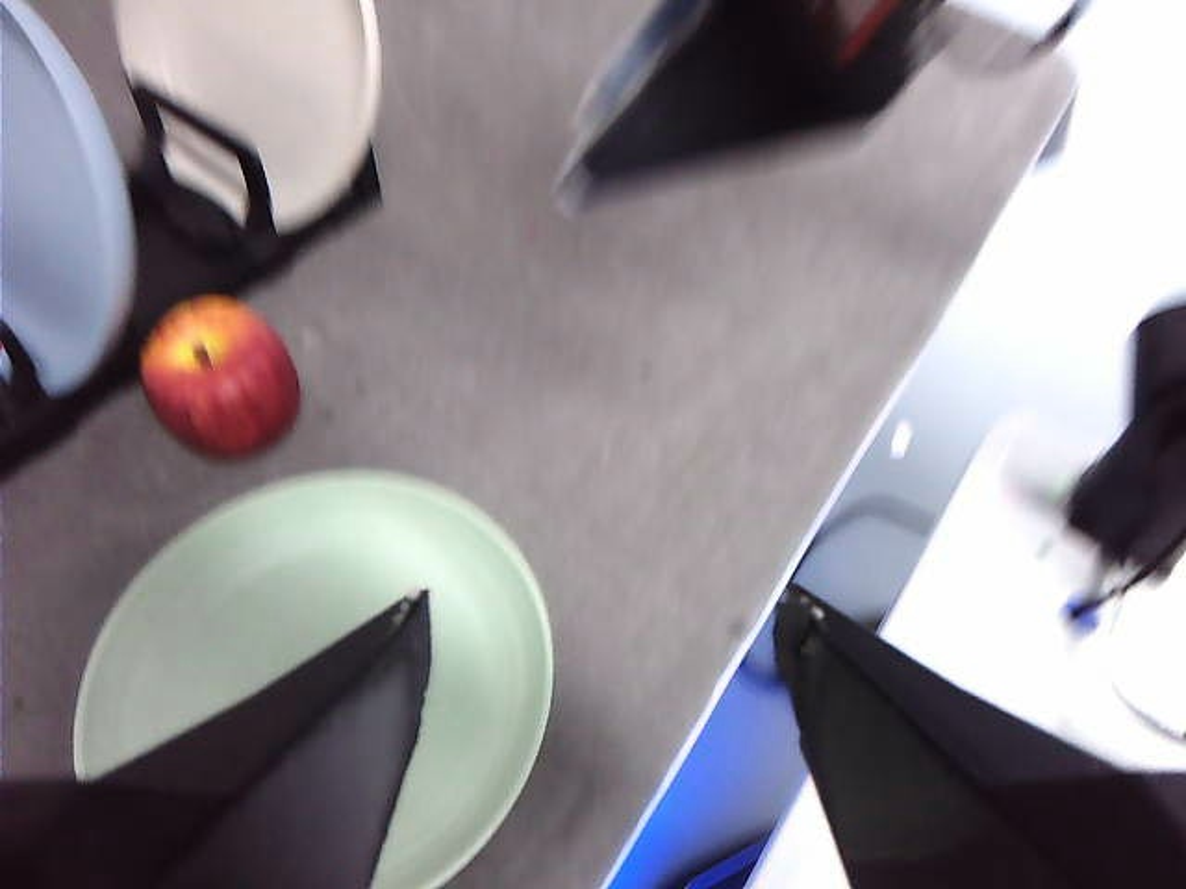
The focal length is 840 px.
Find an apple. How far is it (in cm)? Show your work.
Position in the image: (219, 376)
Endpoints: (165, 425), (275, 331)
Span in the image = √((275 - 165)² + (425 - 331)²) = 145 px
Real span ≈ 6.9 cm
Distance = focal length · real span / span in the image = 840 · 6.9 / 145 = 40.0 cm
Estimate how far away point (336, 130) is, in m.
0.49
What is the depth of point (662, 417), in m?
0.49
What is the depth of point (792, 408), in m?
0.49
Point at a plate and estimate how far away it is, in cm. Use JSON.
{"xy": [278, 584], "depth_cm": 41.5}
